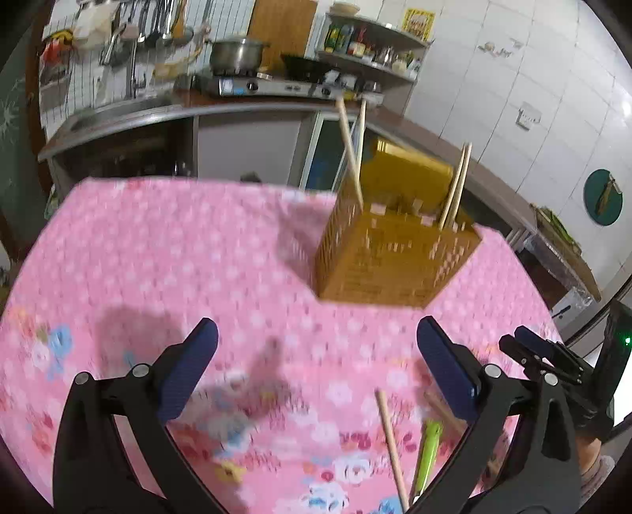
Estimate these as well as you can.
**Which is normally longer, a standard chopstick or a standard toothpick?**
A chopstick

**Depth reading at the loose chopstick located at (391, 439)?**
Around 17.1 cm.

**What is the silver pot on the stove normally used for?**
Cooking food

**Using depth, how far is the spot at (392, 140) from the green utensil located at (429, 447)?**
128.0 cm

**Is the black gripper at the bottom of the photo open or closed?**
Open

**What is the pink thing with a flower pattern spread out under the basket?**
It is a pink floral tablecloth.

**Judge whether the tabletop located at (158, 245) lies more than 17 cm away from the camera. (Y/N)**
Y

